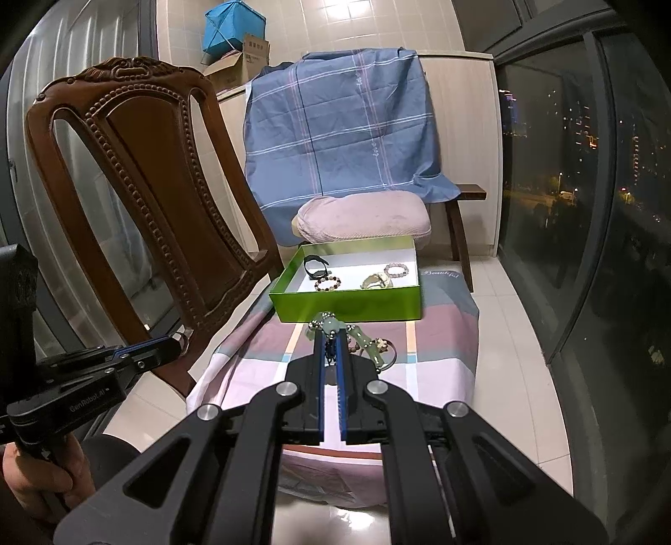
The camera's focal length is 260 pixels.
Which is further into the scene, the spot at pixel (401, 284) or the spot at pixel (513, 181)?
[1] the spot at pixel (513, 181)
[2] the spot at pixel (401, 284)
1
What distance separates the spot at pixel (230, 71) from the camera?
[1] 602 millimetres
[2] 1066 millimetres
2
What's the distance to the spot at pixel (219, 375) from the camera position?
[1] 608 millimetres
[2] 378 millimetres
2
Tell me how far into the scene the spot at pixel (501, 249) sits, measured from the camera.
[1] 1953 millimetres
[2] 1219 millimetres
2
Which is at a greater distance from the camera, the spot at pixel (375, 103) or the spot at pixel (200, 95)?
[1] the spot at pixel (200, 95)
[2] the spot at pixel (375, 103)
2
